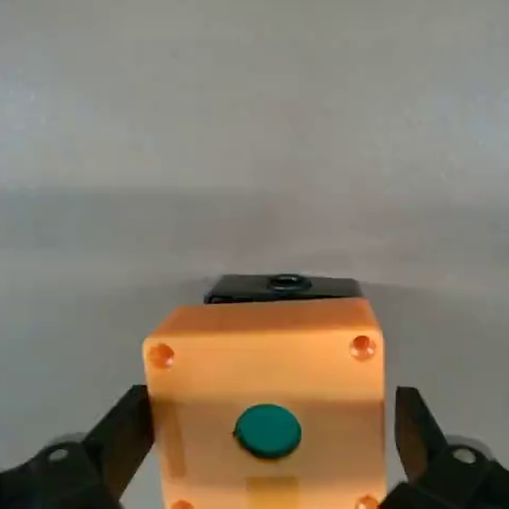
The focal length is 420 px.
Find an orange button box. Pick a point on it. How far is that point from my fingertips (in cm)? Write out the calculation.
Where the fingertips would meet: pixel (277, 393), depth ≈ 15.6 cm
Orange button box: pixel (267, 408), depth ≈ 13.1 cm
Ahead = object depth − fingertip depth = 13.1 − 15.6 = -2.5 cm
Right of the fingertips ≈ -0.2 cm
Down from the fingertips ≈ -0.3 cm
Total distance = √(ahead² + right² + down²) = √((-2.5)² + (-0.2)² + (-0.3)²) = 2.5 cm
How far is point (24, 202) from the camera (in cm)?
20.3
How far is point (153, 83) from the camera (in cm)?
19.1
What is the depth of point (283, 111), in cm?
19.2
